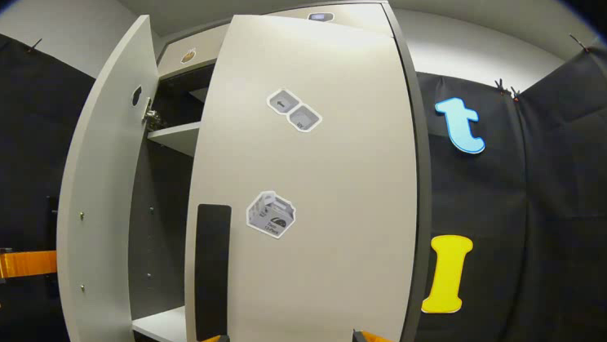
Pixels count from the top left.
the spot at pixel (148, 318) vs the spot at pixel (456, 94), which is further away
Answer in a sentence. Of the two, the spot at pixel (148, 318) and the spot at pixel (456, 94), the farther is the spot at pixel (456, 94).
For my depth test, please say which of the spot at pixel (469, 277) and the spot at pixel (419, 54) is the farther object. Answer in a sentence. Between the spot at pixel (469, 277) and the spot at pixel (419, 54), the one lying at greater depth is the spot at pixel (419, 54).
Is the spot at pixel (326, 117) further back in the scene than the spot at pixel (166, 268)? No
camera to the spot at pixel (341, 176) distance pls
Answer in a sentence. The distance from the camera to the spot at pixel (341, 176) comes out to 28.7 centimetres.
